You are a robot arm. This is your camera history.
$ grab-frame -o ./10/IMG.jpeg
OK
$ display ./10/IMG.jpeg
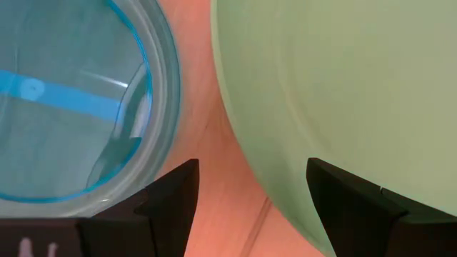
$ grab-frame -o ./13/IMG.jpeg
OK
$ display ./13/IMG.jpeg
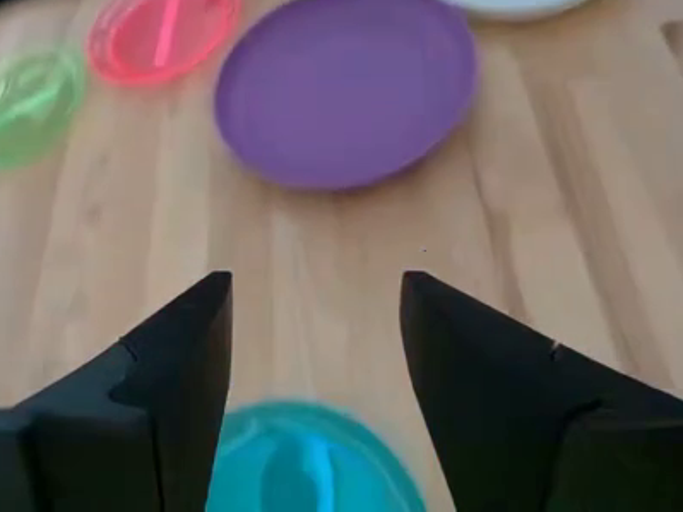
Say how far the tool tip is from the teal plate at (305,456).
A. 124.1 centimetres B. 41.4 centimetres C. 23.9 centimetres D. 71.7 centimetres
C.
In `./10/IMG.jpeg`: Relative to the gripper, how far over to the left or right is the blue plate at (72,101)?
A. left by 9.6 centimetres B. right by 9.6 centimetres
A.
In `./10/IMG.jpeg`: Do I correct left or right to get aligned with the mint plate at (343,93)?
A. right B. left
A.
